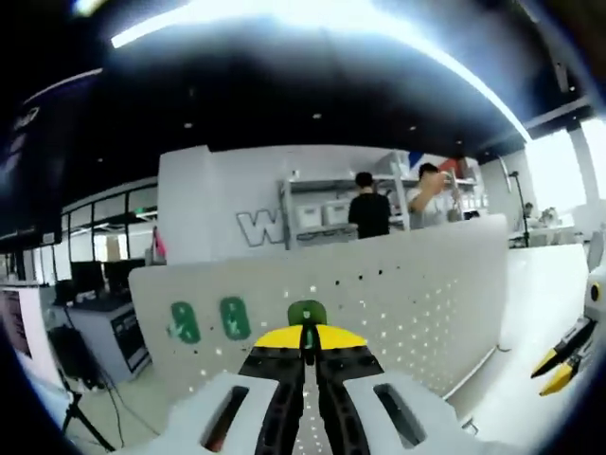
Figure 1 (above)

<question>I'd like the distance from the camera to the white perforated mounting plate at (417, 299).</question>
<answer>About 0.22m</answer>
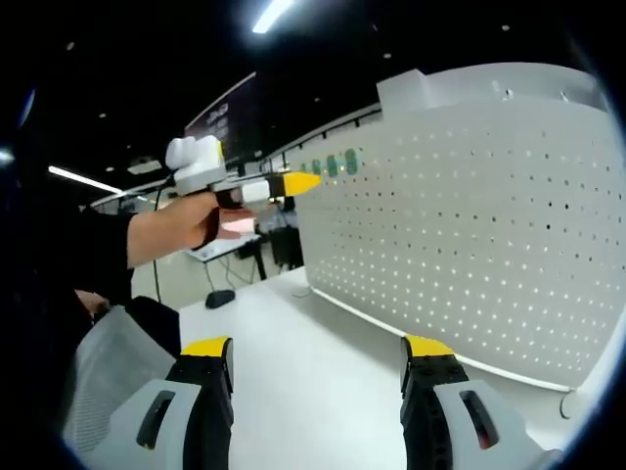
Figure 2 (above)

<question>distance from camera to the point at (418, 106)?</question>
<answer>About 2.02m</answer>
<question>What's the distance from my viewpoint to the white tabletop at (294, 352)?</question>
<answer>About 0.34m</answer>
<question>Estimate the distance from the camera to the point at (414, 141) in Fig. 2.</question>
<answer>About 0.24m</answer>
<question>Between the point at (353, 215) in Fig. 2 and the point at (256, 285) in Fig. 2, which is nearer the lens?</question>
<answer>The point at (353, 215) in Fig. 2</answer>
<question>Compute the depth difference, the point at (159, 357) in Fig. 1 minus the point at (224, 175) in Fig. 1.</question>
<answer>About -2.39m</answer>
